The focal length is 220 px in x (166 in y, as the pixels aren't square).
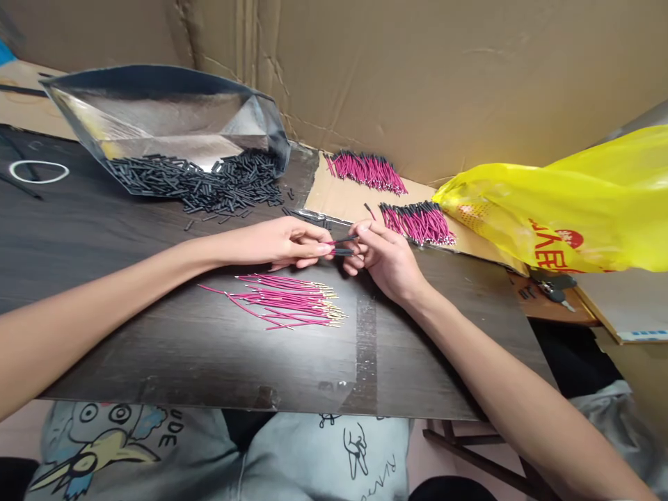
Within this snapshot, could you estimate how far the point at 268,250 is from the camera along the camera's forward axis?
7.89 inches

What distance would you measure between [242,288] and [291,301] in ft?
0.184

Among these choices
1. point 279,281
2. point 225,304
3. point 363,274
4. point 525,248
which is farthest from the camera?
point 525,248

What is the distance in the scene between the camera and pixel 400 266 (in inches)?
8.85

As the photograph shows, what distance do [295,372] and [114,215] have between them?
0.971 ft

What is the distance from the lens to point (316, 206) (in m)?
0.339

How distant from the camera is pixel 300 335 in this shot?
0.226 m

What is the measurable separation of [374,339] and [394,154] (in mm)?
426

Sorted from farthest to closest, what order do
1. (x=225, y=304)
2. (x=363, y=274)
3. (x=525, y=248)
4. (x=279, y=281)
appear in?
(x=525, y=248) > (x=363, y=274) > (x=279, y=281) > (x=225, y=304)

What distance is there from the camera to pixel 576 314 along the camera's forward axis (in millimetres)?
409

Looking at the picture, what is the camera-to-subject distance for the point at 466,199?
0.412m

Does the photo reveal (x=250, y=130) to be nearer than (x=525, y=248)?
Yes

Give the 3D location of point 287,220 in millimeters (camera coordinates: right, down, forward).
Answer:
(-48, -41, 225)

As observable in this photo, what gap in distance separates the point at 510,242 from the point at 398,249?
0.904 feet

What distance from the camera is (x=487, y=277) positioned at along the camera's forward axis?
1.213 ft

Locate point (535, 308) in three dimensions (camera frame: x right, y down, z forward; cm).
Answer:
(34.0, 12.9, 38.2)

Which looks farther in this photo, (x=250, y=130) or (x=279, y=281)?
(x=250, y=130)

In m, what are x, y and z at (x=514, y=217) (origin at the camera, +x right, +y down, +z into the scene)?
(0.297, -0.071, 0.369)

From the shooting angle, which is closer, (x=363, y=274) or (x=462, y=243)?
(x=363, y=274)

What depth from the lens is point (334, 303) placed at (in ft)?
0.840

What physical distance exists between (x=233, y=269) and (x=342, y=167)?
0.310m

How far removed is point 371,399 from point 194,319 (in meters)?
0.196

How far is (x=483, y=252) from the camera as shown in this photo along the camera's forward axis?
1.288 ft
